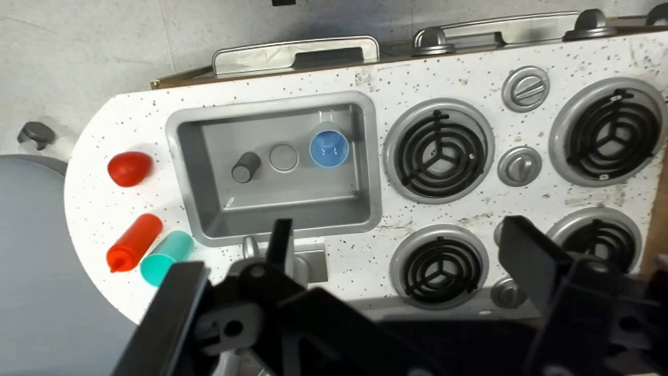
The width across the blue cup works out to 4.8 cm.
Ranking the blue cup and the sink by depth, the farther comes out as the sink.
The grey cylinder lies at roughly 48.2 cm from the camera.
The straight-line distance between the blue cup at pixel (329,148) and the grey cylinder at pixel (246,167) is 10.7 cm.
